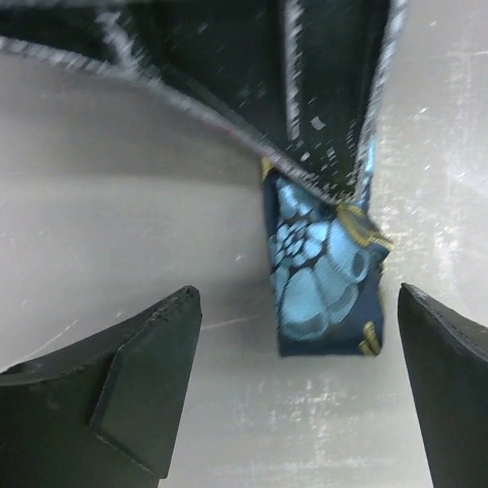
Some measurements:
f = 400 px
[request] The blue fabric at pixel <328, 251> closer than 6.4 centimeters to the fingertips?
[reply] yes
